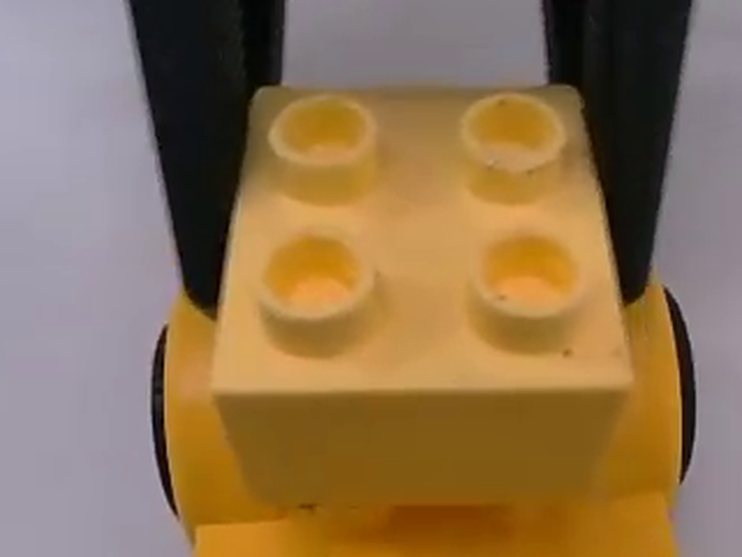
Prompt: To put the black wheel at (156, 377) on the opposite side of the separate yellow block at (424, 336) in the camera's view, should it be moved left or right?
A) left
B) right
Response: B

Prompt: Does nudging the black wheel at (156, 377) toward the right edge of the picture mean closing in on the separate yellow block at (424, 336) sideways?
A) no
B) yes
Response: B

